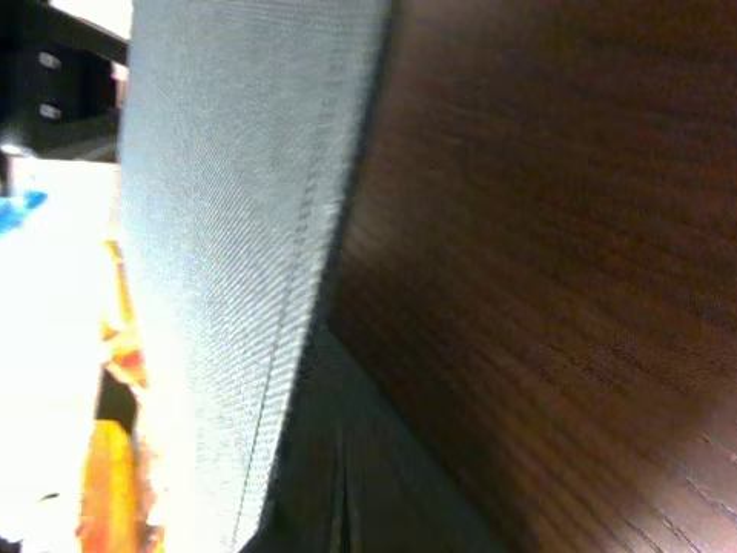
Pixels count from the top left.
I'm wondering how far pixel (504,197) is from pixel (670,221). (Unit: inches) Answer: 1.8 in.
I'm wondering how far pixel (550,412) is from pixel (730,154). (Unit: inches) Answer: 2.8 in.
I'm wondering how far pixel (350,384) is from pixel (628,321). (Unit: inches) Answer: 4.2 in.
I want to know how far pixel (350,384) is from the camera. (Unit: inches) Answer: 7.6 in.
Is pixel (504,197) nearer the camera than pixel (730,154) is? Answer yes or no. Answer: No.
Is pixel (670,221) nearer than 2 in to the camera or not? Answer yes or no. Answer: No.
